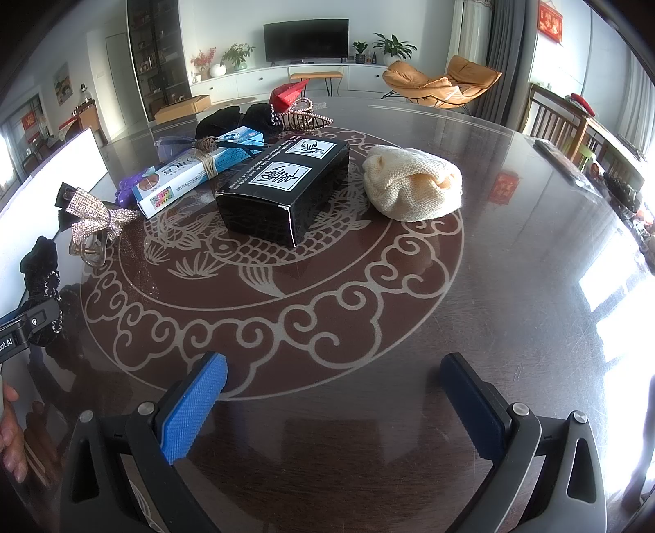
How much distance separates the camera from the point at (390,402)? [millimetres] Tell me briefly.
Somewhere near 106 mm.
Check if the point at (278,321) is closer to camera than the point at (450,268).
Yes.
Estimate how far the point at (390,402) lies from the point at (450,268) in the physical scene. [millimetres] Tell me briefly.
Roughly 94 mm in a straight line.
Camera-wise, the point at (136,211) or the point at (378,180), which is closer? Tell me briefly.
Going with the point at (378,180).
